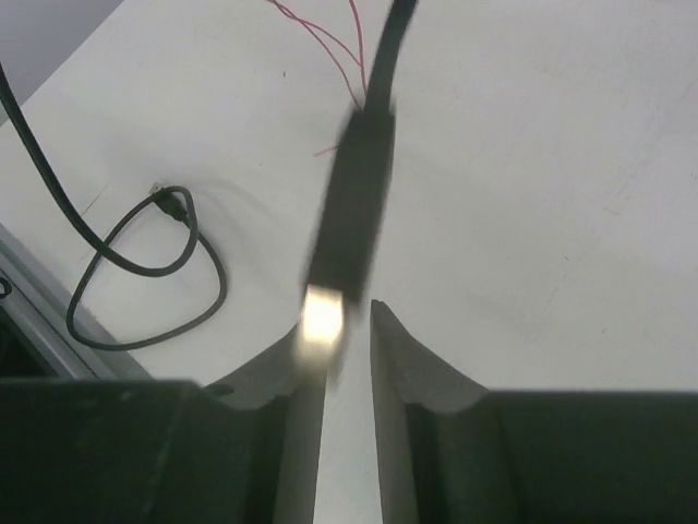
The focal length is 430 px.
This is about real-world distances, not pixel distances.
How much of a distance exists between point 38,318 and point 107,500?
0.42 m

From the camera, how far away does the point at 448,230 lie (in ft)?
0.98

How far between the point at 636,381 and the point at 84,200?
18.52 inches

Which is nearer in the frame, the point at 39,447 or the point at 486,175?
the point at 39,447

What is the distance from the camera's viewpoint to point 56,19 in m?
0.53

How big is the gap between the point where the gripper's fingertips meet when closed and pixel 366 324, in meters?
0.14

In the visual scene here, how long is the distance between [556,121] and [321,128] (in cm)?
18.6

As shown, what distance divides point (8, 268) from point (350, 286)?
435 millimetres

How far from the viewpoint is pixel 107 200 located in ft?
1.31

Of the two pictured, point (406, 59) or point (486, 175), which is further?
point (406, 59)

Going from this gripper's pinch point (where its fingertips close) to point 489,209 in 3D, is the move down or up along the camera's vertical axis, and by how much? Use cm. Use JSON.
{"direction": "up", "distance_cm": 5.9}

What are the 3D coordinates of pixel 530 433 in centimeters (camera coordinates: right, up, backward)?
(1.3, -1.2, -3.2)

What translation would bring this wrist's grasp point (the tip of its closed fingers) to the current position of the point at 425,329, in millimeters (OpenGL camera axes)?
(50, -22, -126)

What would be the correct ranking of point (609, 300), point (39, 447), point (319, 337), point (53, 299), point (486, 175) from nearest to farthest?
point (39, 447) < point (319, 337) < point (609, 300) < point (486, 175) < point (53, 299)

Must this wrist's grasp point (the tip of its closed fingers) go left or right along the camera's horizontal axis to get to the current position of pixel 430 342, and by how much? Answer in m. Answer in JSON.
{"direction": "right", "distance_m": 0.052}

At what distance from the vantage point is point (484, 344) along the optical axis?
0.26m

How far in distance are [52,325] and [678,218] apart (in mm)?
473

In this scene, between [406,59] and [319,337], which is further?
[406,59]

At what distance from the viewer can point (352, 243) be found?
0.376 feet

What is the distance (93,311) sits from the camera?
353mm

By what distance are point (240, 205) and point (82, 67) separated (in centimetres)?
33.0

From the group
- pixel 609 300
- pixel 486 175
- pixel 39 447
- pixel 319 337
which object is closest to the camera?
pixel 39 447

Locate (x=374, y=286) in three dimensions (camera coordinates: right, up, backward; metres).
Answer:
(0.017, -0.013, -0.296)

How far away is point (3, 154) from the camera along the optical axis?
47.7 cm

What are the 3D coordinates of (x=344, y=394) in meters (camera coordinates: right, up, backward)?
(-0.004, -0.081, -0.272)

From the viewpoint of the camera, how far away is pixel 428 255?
0.29m

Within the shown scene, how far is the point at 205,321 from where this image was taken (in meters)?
0.32
